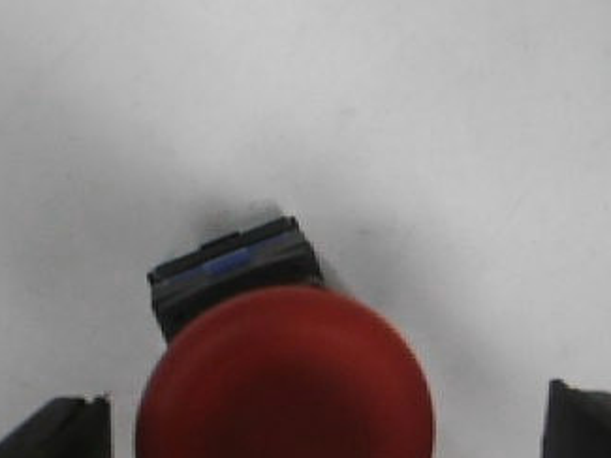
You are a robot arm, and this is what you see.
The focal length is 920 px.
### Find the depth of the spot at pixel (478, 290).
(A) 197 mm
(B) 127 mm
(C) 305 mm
A

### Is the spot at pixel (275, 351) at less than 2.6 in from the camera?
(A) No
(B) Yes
A

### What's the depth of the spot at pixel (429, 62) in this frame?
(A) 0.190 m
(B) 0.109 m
A

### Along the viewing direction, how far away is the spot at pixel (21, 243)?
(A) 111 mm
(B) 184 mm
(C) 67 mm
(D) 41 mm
B

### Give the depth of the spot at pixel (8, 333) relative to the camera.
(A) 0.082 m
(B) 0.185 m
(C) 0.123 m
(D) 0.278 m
B

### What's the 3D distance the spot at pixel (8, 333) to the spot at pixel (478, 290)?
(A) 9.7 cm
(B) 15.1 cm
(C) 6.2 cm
A

